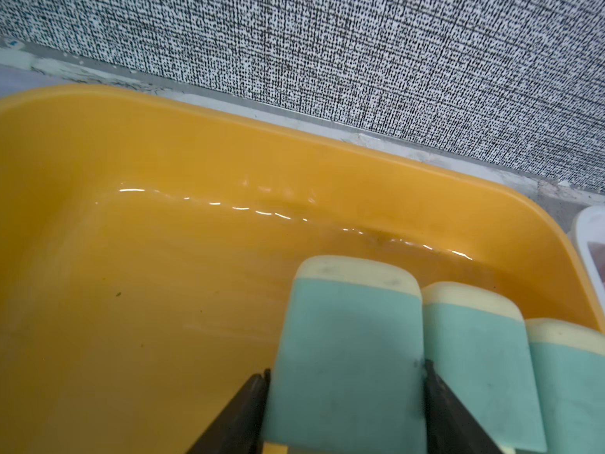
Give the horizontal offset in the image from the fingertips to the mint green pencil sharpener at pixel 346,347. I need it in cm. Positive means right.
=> +0.2
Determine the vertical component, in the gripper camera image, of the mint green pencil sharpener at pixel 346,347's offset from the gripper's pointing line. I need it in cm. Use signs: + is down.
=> -1.9
